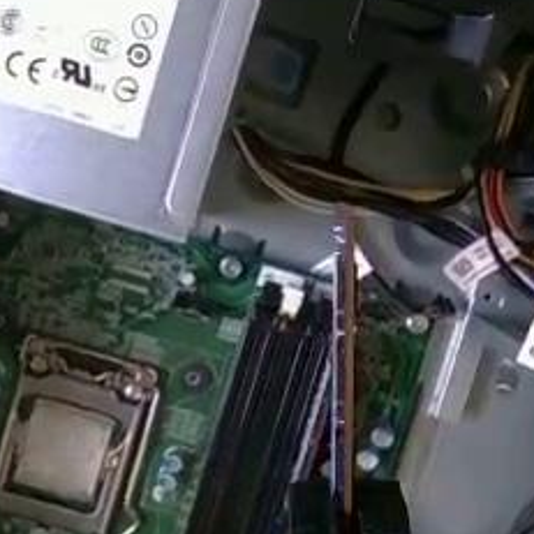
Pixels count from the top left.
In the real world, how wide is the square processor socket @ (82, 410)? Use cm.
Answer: Something like 4.9 cm.
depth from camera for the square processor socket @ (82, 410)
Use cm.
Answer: 33.2 cm from the camera.
